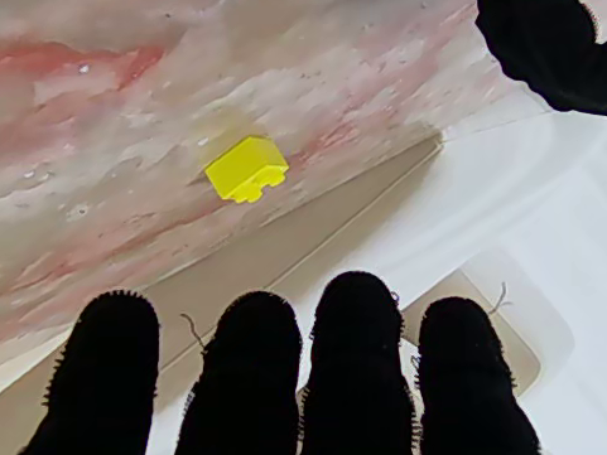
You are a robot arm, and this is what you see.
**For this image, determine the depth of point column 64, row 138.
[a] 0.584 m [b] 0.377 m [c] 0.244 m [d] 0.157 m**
[c]

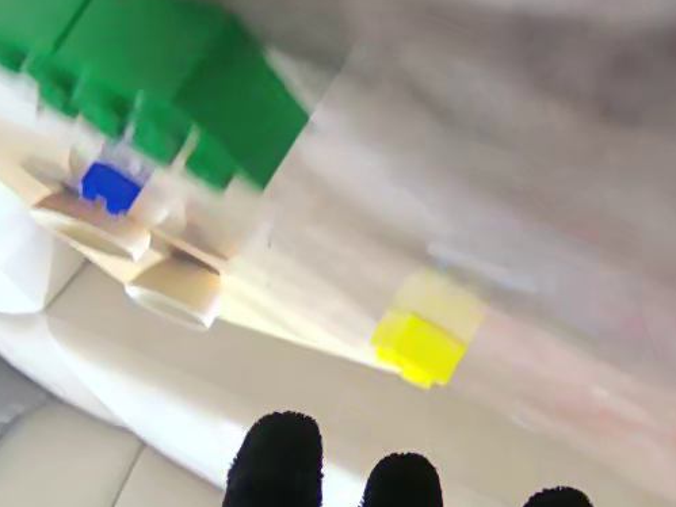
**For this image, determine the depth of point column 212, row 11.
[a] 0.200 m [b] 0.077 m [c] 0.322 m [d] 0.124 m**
[d]

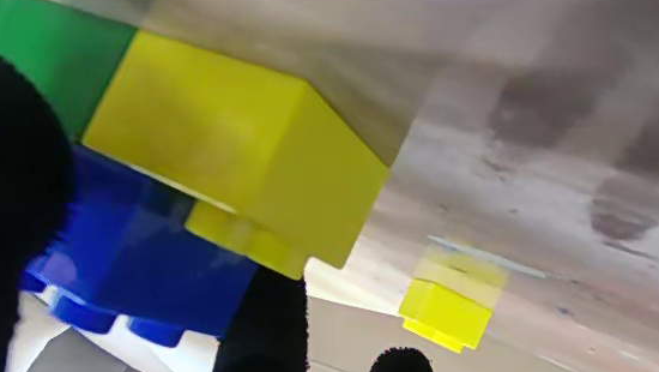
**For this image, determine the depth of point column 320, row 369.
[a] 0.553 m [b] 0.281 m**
[a]

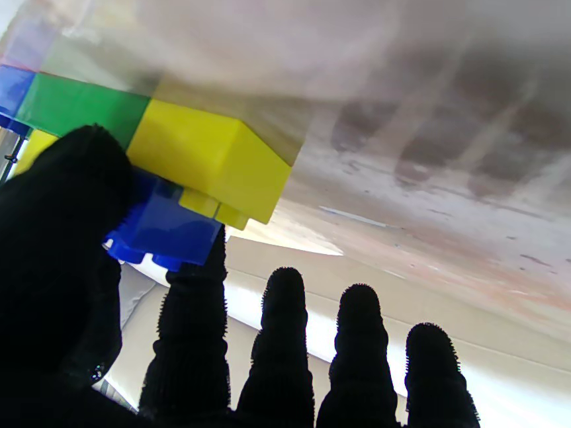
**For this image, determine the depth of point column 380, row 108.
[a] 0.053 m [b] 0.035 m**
[a]

